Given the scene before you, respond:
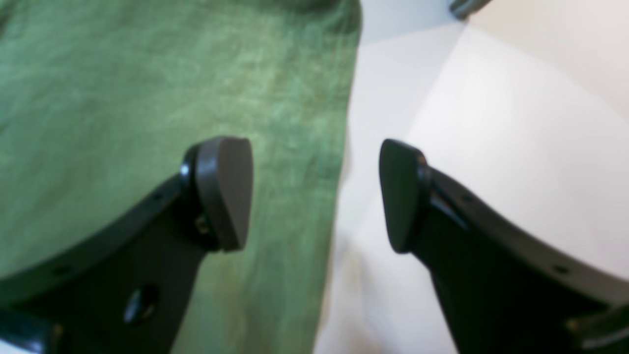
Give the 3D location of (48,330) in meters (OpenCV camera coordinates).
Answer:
(-0.042, 0.024, 0.042)

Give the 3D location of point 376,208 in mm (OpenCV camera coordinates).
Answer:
(48, 25, 215)

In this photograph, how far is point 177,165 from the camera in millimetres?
178

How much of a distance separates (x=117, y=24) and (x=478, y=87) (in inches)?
11.78

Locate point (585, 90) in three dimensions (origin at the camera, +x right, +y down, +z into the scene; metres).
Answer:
(0.308, -0.099, 0.303)

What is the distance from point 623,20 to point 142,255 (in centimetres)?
57.4

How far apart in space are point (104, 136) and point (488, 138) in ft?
1.012

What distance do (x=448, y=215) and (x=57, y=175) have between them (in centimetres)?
21.0

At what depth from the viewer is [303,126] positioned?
0.674ft

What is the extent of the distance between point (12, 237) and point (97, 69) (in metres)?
0.111

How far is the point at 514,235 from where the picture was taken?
0.199ft

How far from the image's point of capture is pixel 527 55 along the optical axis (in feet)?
0.922

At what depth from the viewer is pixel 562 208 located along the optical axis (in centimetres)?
27.3

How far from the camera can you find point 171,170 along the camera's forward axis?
0.582ft

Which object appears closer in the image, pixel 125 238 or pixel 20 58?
pixel 125 238

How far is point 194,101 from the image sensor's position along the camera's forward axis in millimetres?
186

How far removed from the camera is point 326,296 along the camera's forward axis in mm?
198

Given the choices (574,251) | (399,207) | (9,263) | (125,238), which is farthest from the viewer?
(574,251)

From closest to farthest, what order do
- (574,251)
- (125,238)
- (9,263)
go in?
(125,238) → (9,263) → (574,251)

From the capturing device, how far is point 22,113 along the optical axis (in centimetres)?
15.9

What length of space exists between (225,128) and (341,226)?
0.365 ft

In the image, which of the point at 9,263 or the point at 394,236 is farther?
the point at 9,263
